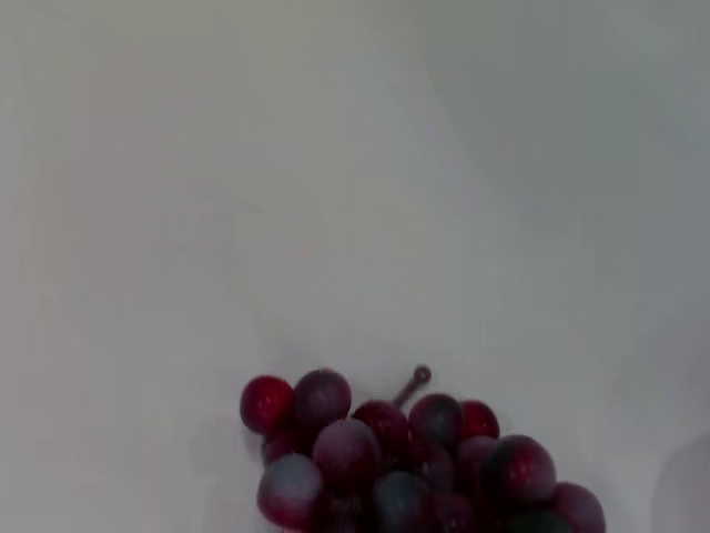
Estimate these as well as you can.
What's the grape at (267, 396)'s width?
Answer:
about 1.7 cm
